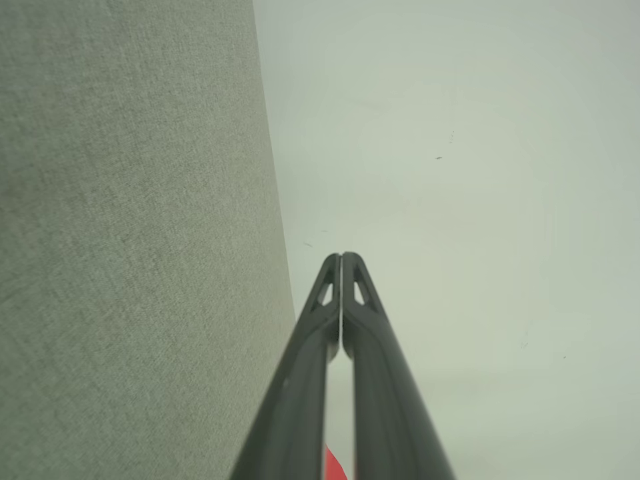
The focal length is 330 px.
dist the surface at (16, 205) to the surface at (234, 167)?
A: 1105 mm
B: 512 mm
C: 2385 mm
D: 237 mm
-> D
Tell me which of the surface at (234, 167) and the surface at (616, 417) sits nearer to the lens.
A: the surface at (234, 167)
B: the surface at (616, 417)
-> A
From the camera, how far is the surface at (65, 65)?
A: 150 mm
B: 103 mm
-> A
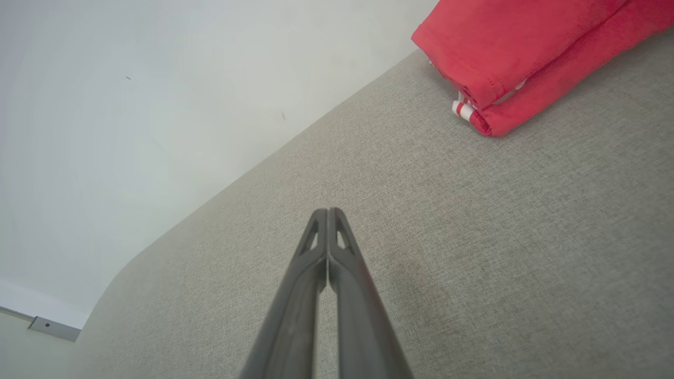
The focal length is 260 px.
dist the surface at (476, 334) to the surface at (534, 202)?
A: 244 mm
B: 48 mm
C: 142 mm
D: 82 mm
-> D
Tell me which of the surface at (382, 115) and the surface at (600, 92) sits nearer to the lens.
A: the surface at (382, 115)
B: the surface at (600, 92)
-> B
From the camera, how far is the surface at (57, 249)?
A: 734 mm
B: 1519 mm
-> A
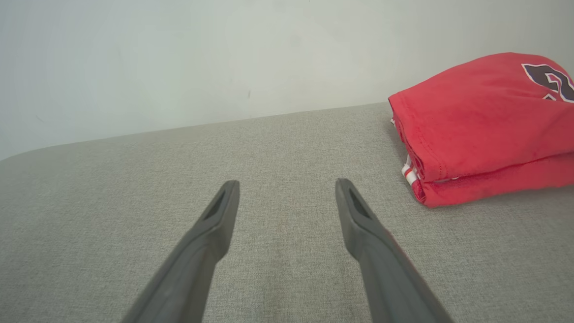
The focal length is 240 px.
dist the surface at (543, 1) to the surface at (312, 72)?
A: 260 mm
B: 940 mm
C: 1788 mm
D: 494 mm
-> D
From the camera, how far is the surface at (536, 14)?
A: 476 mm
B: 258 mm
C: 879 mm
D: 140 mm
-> A
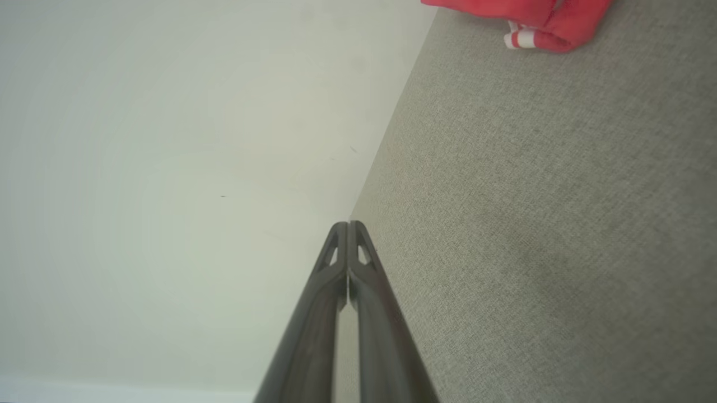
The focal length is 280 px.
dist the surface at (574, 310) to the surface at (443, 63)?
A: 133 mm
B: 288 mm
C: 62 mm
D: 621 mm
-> B
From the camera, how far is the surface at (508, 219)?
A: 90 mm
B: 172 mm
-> B
